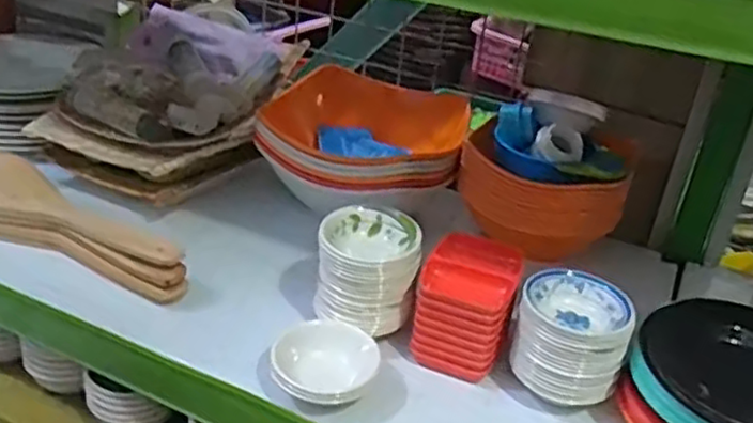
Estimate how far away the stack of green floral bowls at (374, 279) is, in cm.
67.0
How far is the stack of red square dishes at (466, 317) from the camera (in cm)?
65.4
